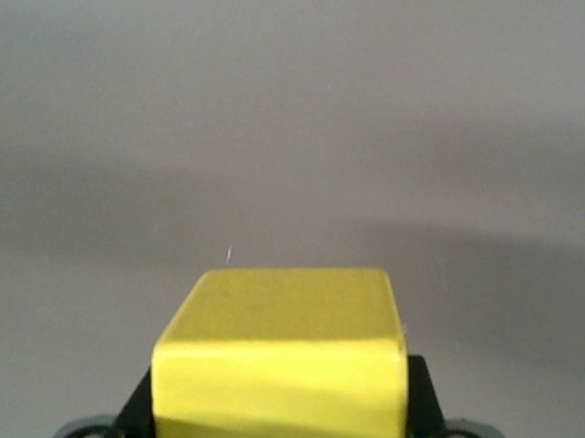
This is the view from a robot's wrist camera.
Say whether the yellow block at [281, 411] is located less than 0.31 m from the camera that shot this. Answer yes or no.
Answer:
Yes
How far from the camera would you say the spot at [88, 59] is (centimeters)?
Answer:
Looks like 29.8 cm.
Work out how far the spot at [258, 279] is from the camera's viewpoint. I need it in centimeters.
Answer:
16.3 cm.
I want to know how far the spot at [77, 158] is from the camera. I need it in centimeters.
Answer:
Estimated at 31.5 cm.
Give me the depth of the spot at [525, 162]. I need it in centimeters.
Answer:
Roughly 28.5 cm.
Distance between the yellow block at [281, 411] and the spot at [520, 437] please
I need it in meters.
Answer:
I'd say 0.251 m.
